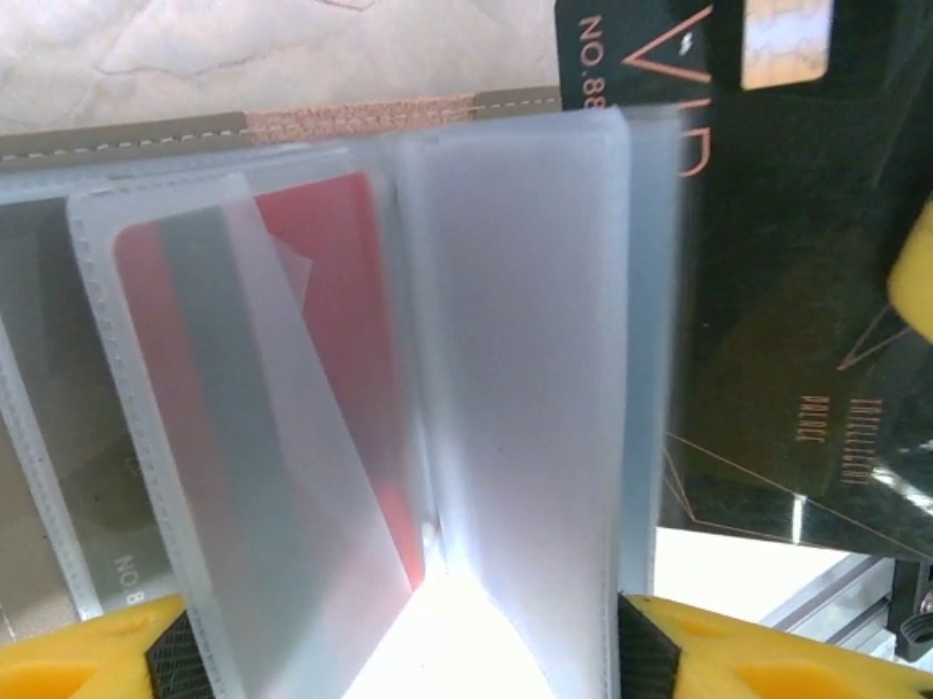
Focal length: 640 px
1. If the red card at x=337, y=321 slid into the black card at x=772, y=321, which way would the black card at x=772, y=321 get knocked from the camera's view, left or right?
Right
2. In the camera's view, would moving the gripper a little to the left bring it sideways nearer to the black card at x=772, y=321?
No
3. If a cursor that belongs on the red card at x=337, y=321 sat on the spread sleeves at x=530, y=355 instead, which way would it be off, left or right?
Right
